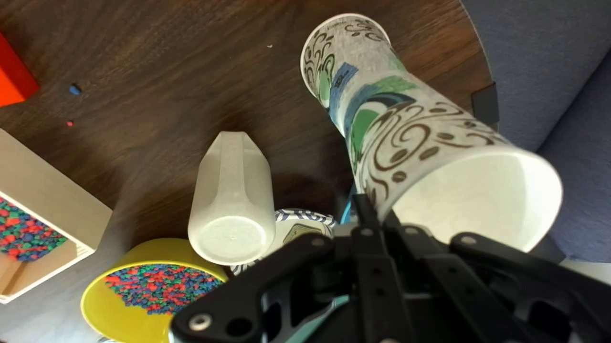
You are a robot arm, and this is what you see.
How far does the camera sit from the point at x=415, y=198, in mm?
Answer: Estimated at 202 mm.
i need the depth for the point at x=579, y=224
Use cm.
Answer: Close to 122.2 cm.
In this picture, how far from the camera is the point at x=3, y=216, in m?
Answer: Its depth is about 0.365 m.
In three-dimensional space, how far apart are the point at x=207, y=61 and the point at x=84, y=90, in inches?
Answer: It's about 4.5 in.
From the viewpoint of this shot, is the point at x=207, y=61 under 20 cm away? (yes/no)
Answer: No.
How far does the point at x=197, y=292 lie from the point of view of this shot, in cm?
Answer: Maybe 46.5 cm.
